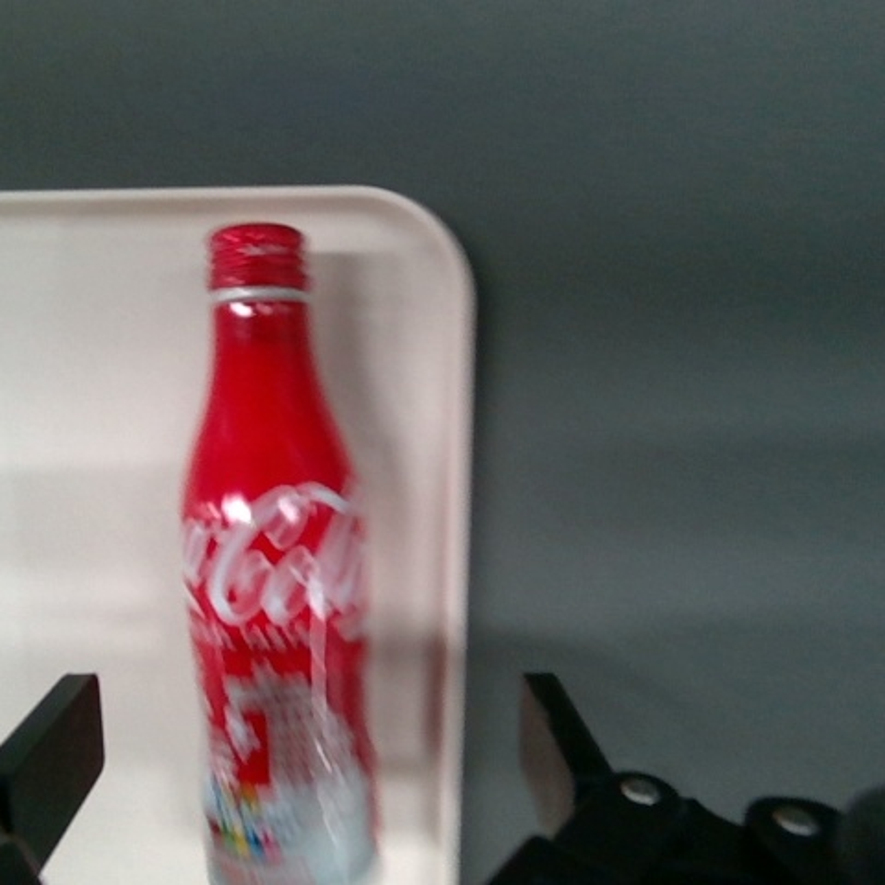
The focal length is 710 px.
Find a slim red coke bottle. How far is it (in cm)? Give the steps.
Pixel: (271, 572)
Opposite edges: (185, 559), (362, 550)
Apparent size = sqrt((362 - 185)^2 + (559 - 550)^2) = 177 px
True size ≈ 4.9 cm
Distance = focal length * true size / apparent size = 710 * 4.9 / 177 = 19.7 cm
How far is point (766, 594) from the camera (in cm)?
22.8
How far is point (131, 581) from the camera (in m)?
0.244
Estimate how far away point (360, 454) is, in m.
0.235
